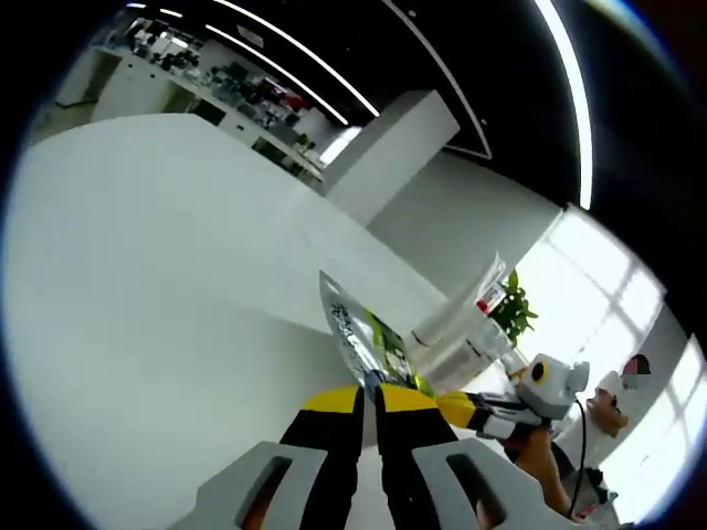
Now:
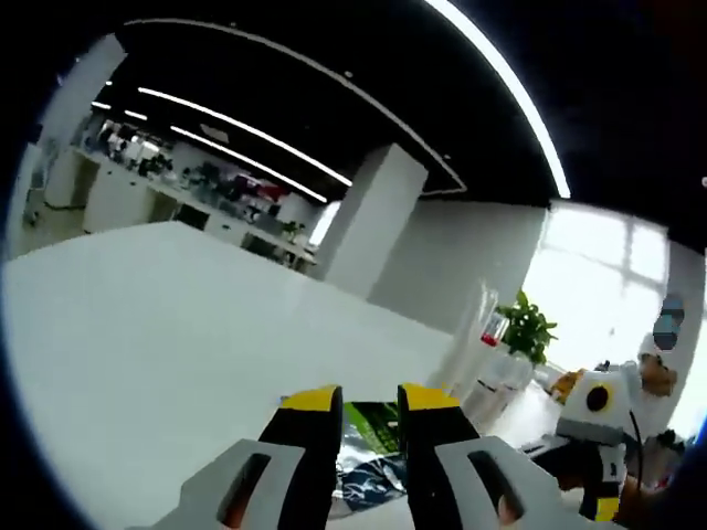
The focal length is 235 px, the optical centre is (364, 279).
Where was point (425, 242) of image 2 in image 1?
[434, 192]
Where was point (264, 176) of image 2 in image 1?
[291, 86]
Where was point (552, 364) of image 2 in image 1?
[519, 352]
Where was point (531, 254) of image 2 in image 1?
[533, 242]
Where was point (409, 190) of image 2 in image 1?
[434, 138]
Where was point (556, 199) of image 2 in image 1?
[574, 205]
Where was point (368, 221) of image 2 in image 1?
[385, 154]
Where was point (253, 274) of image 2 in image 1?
[259, 161]
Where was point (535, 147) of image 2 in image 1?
[574, 149]
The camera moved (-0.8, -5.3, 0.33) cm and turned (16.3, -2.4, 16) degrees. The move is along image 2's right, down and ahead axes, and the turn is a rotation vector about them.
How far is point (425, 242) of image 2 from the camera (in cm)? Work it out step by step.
Match in image 1: (434, 192)
Lens distortion: too large to triangulate
Depth ≈ 364.2 cm
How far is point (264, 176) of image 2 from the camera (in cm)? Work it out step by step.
Match in image 1: (291, 86)
Lens distortion: too large to triangulate
Depth ≈ 436.6 cm
